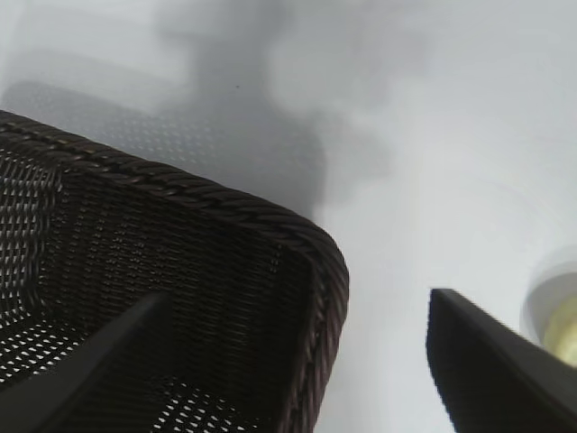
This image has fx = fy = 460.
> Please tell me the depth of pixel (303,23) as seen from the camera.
31.1 cm
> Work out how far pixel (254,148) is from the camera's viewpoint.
31.4 cm
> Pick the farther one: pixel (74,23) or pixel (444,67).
Pixel (74,23)
